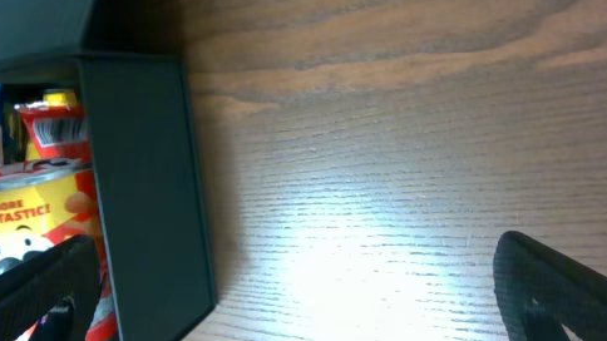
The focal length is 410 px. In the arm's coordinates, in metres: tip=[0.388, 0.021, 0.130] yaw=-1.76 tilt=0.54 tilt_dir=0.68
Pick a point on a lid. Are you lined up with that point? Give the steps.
Lid: at (6, 19)
Going straight down, the gripper lands at: (399, 158)
Gap right in the picture ≈ -0.229 m
Gap up in the picture ≈ 0.079 m
Picture right, in the arm's axes = (cos(yaw), sin(yaw)) = (cos(-1.76), sin(-1.76)) = (-0.188, -0.982)
Picture up, in the arm's axes = (-sin(yaw), cos(yaw)) = (0.982, -0.188)
Move = gap right × picture right + gap up × picture up = -0.229 × (-0.188, -0.982) + 0.079 × (0.982, -0.188) = (0.121, 0.210) m
New position = tip + move = (0.388, 0.021) + (0.121, 0.210) = (0.509, 0.231) m
Length of the move = √(0.121² + 0.210²) = 0.242 m
Lined up (within 0.02 m)? 0.242 ≥ 0.02, so no
